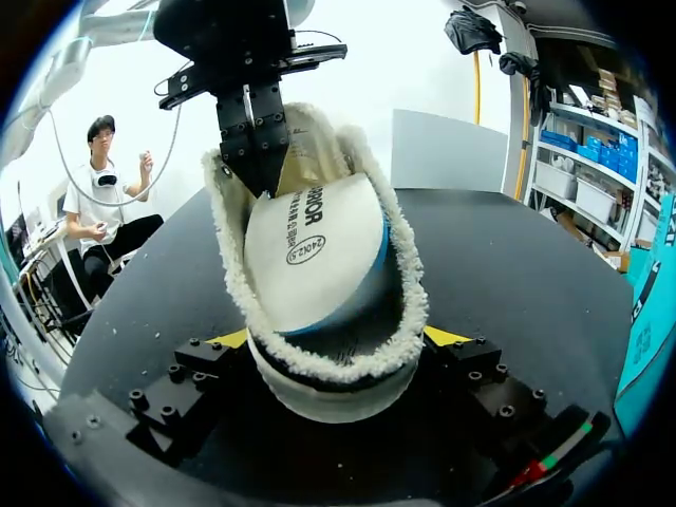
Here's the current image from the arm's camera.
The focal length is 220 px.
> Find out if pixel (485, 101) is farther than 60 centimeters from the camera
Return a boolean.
True
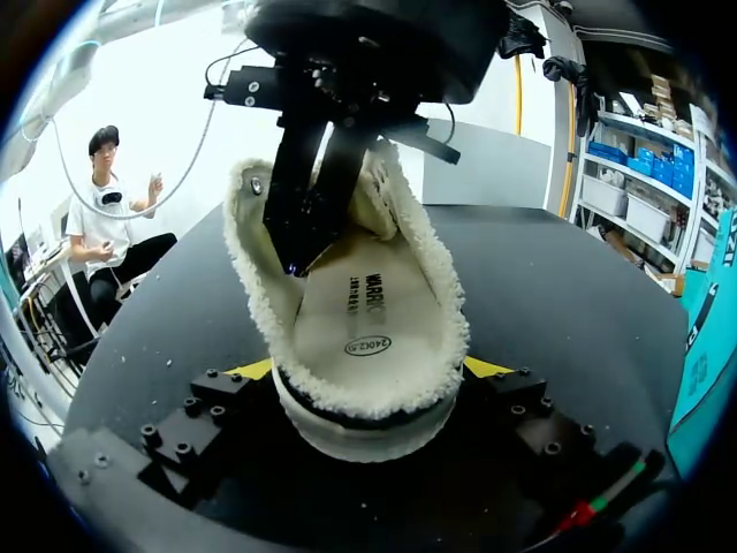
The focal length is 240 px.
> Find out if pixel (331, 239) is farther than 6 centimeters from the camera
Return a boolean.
True
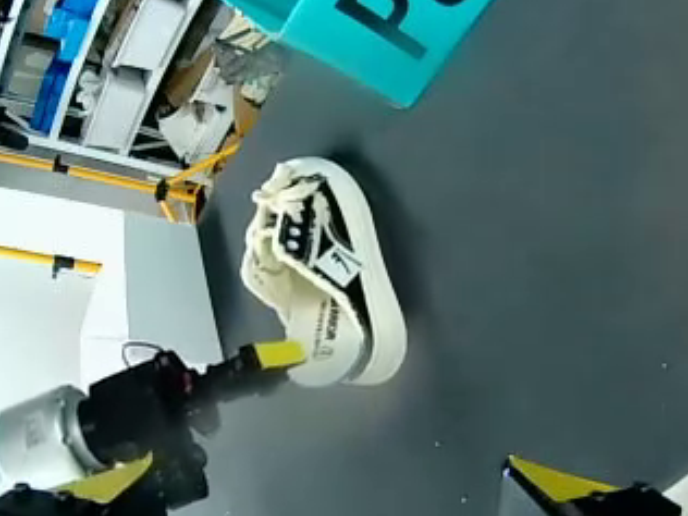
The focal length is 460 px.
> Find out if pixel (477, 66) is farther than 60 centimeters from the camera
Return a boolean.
False
